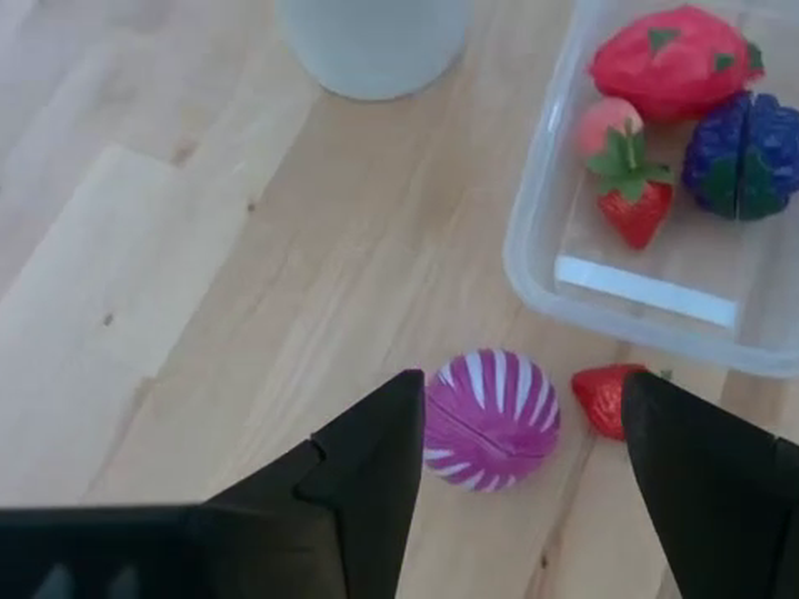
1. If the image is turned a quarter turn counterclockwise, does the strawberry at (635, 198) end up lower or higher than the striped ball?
Higher.
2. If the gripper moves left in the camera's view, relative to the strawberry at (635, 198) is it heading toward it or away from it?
Away from it.
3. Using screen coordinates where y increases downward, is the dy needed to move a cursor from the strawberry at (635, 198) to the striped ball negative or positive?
Positive.
